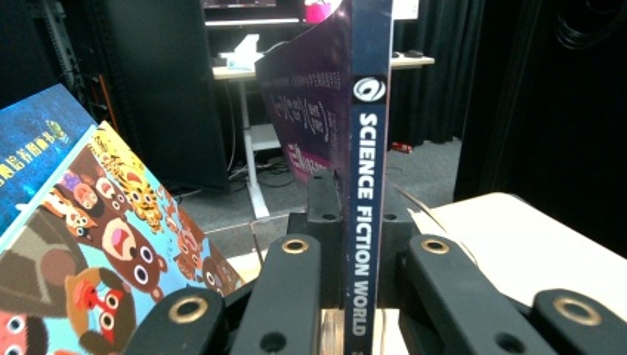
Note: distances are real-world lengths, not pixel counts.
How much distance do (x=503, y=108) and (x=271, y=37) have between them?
3.844 feet

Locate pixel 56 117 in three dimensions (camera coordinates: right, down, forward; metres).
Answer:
(-0.166, -0.039, 0.205)

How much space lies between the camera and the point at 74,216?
6.22 inches

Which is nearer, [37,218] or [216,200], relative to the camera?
[37,218]

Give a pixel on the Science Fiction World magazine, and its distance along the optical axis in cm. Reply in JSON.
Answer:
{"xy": [368, 184], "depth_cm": 6.5}

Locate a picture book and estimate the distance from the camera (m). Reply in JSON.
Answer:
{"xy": [80, 244], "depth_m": 0.153}

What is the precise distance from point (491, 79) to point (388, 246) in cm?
146.9

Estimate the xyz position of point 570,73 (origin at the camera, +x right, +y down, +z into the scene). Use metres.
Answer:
(0.977, -0.402, 1.217)

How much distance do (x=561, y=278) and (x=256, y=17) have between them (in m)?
1.60

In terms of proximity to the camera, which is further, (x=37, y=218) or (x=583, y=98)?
(x=583, y=98)

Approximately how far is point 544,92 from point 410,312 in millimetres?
1595

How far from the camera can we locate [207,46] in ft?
4.40

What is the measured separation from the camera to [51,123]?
19.7 cm

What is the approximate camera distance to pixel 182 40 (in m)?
1.37

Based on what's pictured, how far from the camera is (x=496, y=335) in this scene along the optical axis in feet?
0.16

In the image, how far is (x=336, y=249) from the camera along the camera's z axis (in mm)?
81

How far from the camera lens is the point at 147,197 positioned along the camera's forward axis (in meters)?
0.24

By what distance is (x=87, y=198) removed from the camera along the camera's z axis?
175mm

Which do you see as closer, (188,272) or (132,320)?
(132,320)
